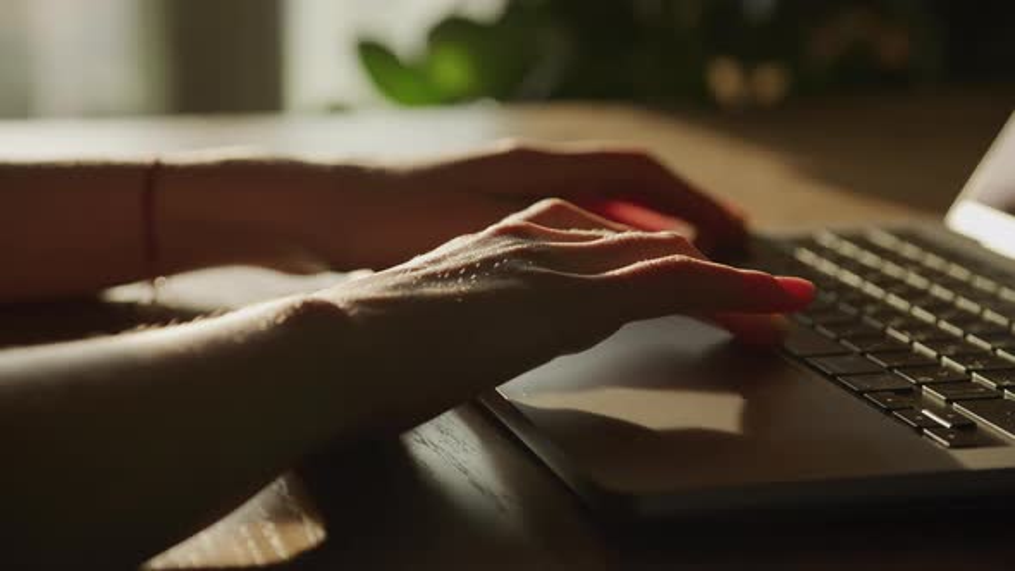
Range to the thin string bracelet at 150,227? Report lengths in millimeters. about 795 millimeters
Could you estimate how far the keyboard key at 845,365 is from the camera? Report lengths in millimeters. about 651 millimeters
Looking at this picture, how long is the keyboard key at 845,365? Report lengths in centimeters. about 2.3 centimeters
